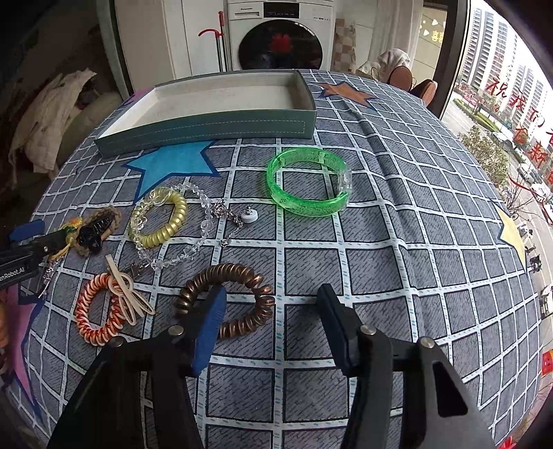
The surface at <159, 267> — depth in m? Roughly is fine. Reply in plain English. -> Seen from the camera, the surface at <159, 267> lies at a depth of 0.13 meters.
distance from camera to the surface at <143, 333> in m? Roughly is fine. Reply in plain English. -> The distance between the camera and the surface at <143, 333> comes out to 0.11 meters.
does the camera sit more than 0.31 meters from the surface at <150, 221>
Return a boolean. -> False
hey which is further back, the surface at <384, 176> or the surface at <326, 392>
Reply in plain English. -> Of the surface at <384, 176> and the surface at <326, 392>, the one farther from the camera is the surface at <384, 176>.
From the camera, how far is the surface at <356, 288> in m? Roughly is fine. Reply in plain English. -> The surface at <356, 288> sits 0.13 meters from the camera.
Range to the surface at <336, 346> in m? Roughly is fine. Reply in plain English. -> The surface at <336, 346> appears at a camera distance of 0.08 meters.
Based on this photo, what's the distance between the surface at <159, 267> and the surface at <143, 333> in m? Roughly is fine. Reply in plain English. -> The distance of the surface at <159, 267> from the surface at <143, 333> is about 0.05 meters.
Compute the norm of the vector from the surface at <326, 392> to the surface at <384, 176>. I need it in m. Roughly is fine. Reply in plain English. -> The straight-line distance between the surface at <326, 392> and the surface at <384, 176> is 0.20 meters.
